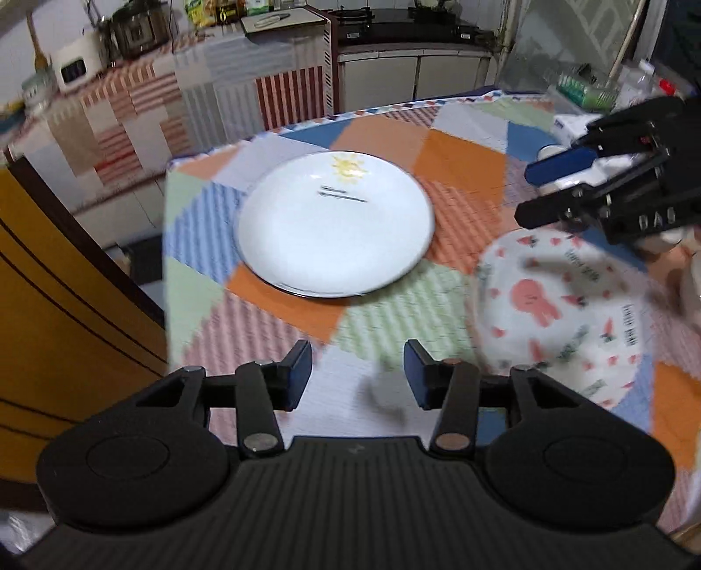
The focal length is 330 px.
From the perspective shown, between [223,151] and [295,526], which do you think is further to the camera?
[223,151]

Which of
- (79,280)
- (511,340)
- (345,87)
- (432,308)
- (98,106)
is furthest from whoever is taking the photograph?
(345,87)

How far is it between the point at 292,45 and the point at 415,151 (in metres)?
0.839

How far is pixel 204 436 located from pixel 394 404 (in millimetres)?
219

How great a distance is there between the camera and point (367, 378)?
26.7cm

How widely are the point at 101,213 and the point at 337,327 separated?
1.360m

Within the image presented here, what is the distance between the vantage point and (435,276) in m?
0.322

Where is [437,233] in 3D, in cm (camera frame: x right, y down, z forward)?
(9.1, -4.3, 35.3)

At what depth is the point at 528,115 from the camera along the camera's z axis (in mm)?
515

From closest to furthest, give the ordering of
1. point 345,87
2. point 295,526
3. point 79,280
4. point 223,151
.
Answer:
point 295,526, point 79,280, point 223,151, point 345,87

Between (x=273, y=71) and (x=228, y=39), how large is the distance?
211 millimetres

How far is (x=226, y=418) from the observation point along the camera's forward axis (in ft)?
0.798

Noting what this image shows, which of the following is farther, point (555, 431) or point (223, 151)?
point (223, 151)

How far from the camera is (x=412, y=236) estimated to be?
32.5 cm

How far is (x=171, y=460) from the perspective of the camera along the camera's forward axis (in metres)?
0.048

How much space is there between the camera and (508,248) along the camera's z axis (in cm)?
29.1

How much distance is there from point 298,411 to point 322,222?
19.8 cm

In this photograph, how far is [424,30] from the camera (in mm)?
1071

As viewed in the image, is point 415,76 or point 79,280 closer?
point 79,280

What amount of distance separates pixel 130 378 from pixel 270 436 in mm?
500

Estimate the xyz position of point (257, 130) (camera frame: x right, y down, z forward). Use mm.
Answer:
(-380, -548, 1150)

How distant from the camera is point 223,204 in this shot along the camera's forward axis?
0.383m

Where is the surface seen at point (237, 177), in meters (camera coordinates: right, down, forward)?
(-0.160, -0.128, 0.411)
